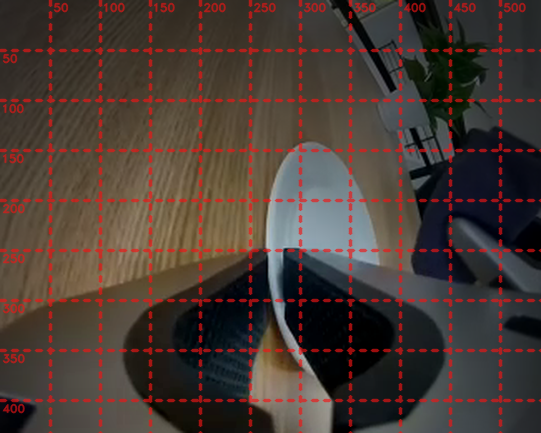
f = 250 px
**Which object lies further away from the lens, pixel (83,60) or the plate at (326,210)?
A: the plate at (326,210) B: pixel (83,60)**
A

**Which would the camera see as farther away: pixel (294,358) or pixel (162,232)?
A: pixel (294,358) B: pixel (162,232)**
A

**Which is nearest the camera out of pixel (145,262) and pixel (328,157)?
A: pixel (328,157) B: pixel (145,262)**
B

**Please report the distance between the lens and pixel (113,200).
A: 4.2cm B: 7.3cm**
B

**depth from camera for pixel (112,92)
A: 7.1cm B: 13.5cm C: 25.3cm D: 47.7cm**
A

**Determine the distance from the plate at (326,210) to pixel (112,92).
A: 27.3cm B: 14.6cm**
B

